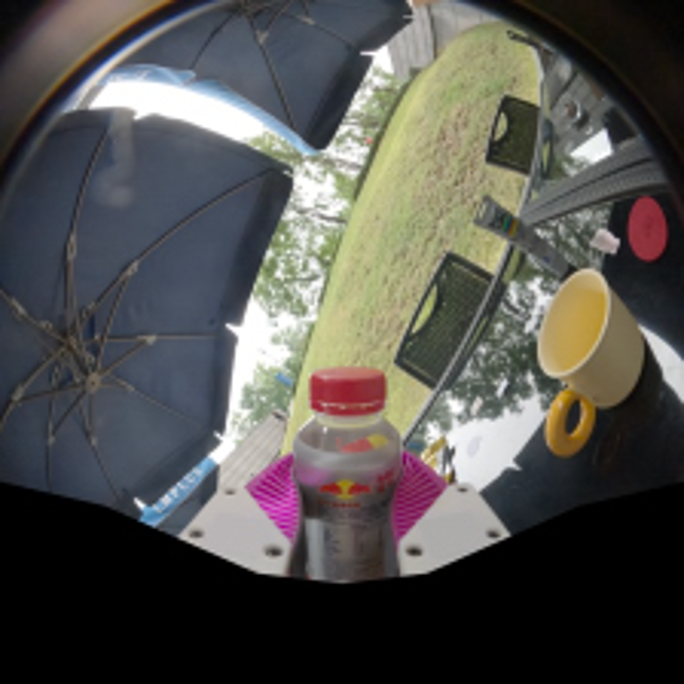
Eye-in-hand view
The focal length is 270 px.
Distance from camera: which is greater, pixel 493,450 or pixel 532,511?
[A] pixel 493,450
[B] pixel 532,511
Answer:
[A]
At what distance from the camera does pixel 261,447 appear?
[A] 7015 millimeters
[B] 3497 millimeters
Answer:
[A]
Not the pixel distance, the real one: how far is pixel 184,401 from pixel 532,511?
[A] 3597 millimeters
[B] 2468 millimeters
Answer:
[B]
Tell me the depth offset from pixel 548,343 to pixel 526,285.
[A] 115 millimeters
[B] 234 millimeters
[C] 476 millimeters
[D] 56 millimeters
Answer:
[B]
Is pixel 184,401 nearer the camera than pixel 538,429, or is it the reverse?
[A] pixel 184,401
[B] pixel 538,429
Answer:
[B]
